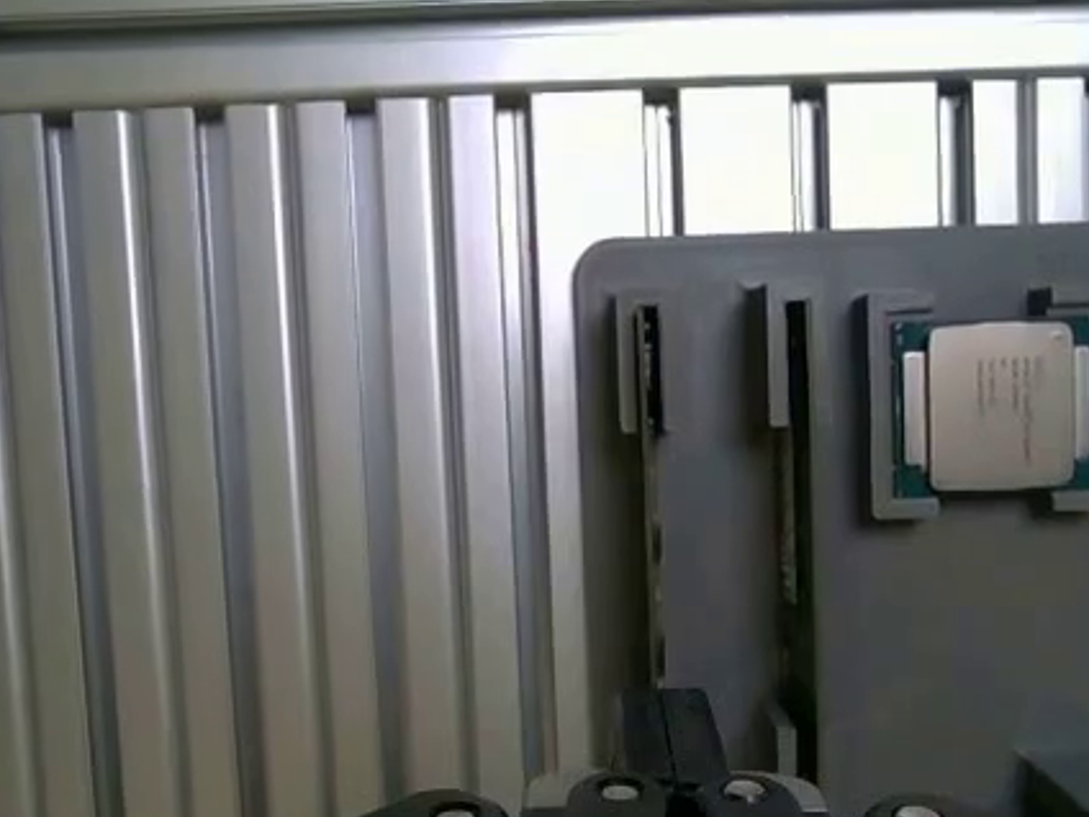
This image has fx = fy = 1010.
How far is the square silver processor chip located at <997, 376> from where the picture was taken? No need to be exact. 26 cm
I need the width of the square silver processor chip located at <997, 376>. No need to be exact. 4 cm
